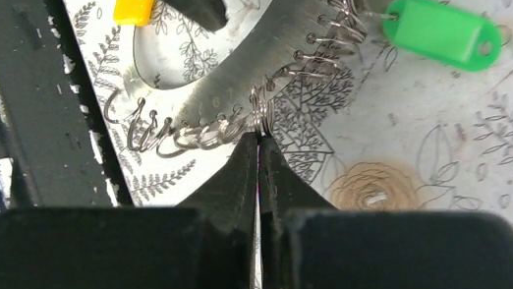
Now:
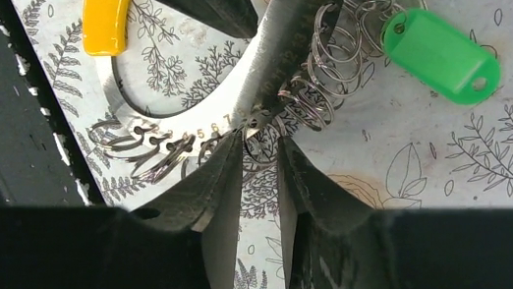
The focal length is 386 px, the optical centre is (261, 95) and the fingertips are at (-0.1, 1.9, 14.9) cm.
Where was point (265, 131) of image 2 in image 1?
[295, 119]
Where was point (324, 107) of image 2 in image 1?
[351, 93]
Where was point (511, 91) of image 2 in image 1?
out of view
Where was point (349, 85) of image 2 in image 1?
[373, 69]
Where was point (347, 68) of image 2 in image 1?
[370, 53]
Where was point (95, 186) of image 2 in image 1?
[125, 186]
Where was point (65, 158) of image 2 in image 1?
[98, 156]
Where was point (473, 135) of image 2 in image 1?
[499, 114]
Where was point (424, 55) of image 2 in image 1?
[427, 33]
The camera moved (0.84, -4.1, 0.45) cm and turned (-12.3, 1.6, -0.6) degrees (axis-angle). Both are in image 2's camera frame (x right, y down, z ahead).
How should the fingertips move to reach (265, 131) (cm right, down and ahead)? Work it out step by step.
In image 1: (295, 119)
Lens distortion: small
With the camera's turn undone = (295, 119) rotated by (12.3, -1.6, 0.6) degrees = (285, 36)
Disparity in y = 36 - 131 = -95 px
Pixels from centre = 36 - 95 = -59 px
Depth = (focal length * move down - pixels from centre * move ahead) / disparity = (386 * (-4.1) - (-59) * 0.45) / (-95) = (-1582.6 - (-26.55)) / (-95) = -1556.05 / (-95) = 16.4 cm
Right of the camera = (x - centre x) * depth / focal length = (265 - 261) * 16.4 / 386 = 0.2 cm
Down from the camera = (y - centre y) * depth / focal length = (131 - 95) * 16.4 / 386 = 1.5 cm
From the fingertips = (right, down, depth) - fingertips = (0.2, 1.5, 16.4) - (-0.1, 1.9, 14.9) = (0.3, -0.4, 1.5) cm
Is that point where the fingertips would close? maybe
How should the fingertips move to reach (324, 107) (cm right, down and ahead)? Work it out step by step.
In image 1: (351, 93)
Lens distortion: small
With the camera's turn undone = (351, 93) rotated by (12.3, -1.6, 0.6) degrees = (342, 10)
Disparity in y = 10 - 107 = -97 px
Pixels from centre = 10 - 95 = -85 px
Depth = (focal length * move down - pixels from centre * move ahead) / disparity = (386 * (-4.1) - (-85) * 0.45) / (-97) = (-1582.6 - (-38.25)) / (-97) = -1544.35 / (-97) = 15.9 cm
Right of the camera = (x - centre x) * depth / focal length = (324 - 261) * 15.9 / 386 = 2.6 cm
Down from the camera = (y - centre y) * depth / focal length = (107 - 95) * 15.9 / 386 = 0.5 cm
From the fingertips = (right, down, depth) - fingertips = (2.6, 0.5, 15.9) - (-0.1, 1.9, 14.9) = (2.7, -1.4, 1.0) cm
Is that point where the fingertips would close? no
